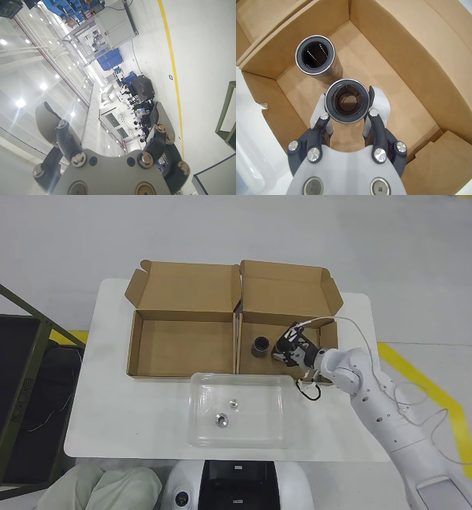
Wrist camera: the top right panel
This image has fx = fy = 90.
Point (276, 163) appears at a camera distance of 0.174 metres.
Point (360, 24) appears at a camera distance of 0.164 metres.
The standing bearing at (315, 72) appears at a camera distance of 0.106 metres.
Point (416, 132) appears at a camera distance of 0.158 metres.
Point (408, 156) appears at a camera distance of 0.156 metres.
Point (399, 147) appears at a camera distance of 0.066 metres.
